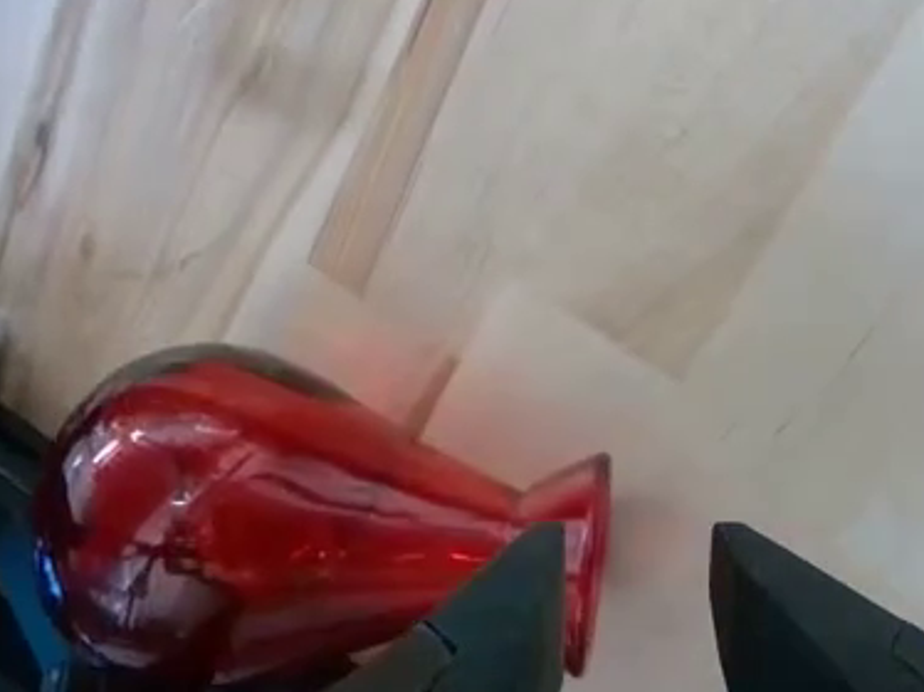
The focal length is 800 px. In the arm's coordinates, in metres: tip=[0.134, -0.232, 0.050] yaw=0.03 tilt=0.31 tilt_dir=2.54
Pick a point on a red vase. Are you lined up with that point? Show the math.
Red vase: pixel (265, 532)
Where the gripper would land: (702, 459)
Error right in the picture ≈ -0.073 m
Error up in the picture ≈ -0.006 m
Picture right, in the arm's axes = (cos(yaw), sin(yaw)) = (cos(0.03), sin(0.03)) = (1.000, 0.030)
Picture up, in the arm's axes = (-sin(yaw), cos(yaw)) = (-0.030, 1.000)
Move = error right × picture right + error up × picture up = -0.073 × (1.000, 0.030) + (-0.006) × (-0.030, 1.000) = (-0.073, -0.008) m
Goal = tip + move = (0.134, -0.232) + (-0.073, -0.008) = (0.061, -0.240) m
Length of the move = √((-0.073)² + (-0.008)²) = 0.073 m
Lined up (within 0.02 m)? 0.073 ≥ 0.02, so no
